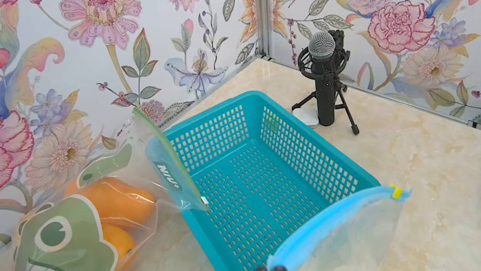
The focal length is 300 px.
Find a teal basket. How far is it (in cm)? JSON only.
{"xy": [268, 173], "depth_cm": 60.6}
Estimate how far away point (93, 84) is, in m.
0.58
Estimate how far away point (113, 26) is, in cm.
58.6
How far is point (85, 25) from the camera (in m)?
0.54
